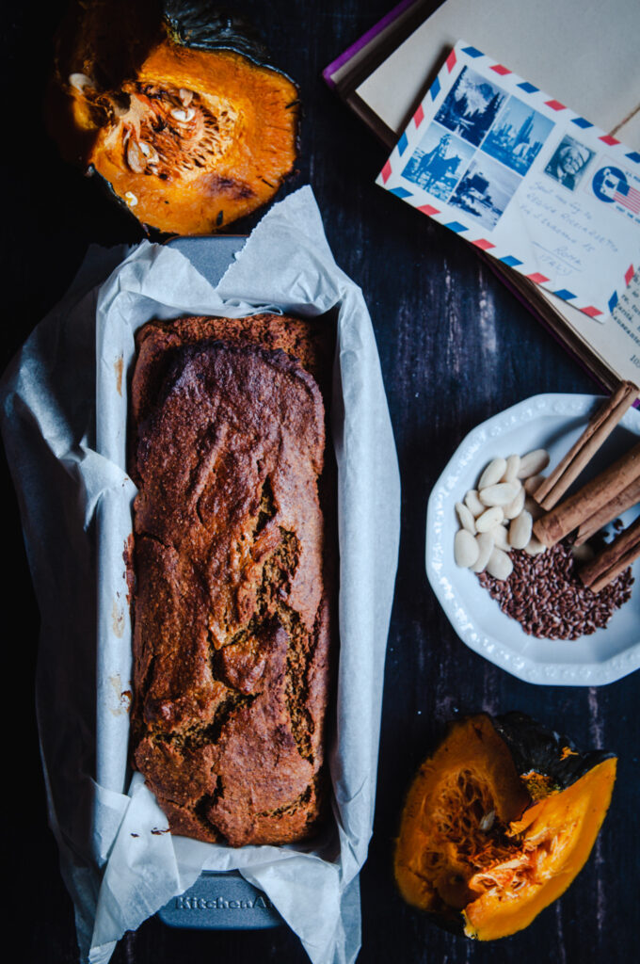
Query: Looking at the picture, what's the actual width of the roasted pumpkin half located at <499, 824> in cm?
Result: 12.8
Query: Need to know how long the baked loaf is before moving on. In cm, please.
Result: 26.2
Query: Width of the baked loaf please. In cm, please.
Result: 9.3
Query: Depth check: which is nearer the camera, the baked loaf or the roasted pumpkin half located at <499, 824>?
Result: baked loaf
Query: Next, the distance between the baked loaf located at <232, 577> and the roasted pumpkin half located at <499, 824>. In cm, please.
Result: 22.2
